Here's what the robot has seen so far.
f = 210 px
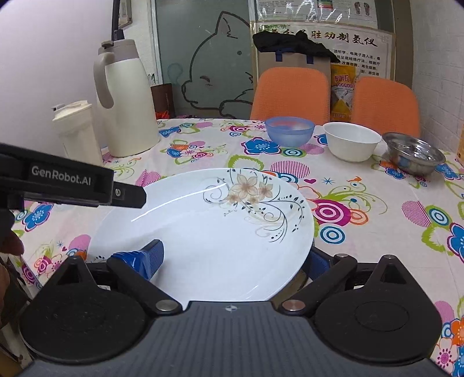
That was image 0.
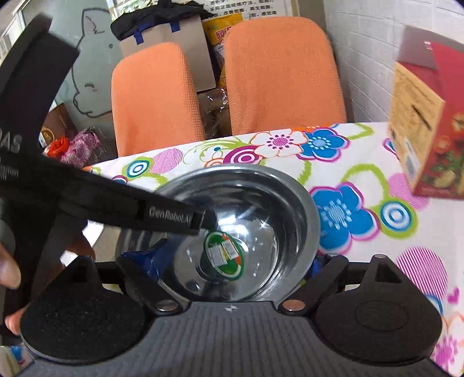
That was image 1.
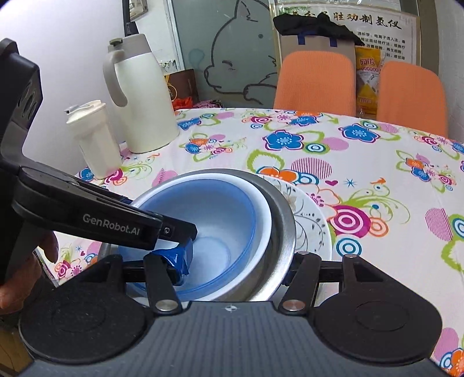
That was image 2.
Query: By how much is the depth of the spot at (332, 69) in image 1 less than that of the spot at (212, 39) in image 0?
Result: 0.746m
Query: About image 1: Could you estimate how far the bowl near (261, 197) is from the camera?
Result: 0.163m
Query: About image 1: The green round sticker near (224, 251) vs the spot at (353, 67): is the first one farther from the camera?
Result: no
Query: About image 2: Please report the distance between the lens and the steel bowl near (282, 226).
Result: 0.114m
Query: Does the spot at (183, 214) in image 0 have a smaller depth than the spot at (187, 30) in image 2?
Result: yes
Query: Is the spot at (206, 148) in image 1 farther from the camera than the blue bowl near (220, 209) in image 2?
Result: yes
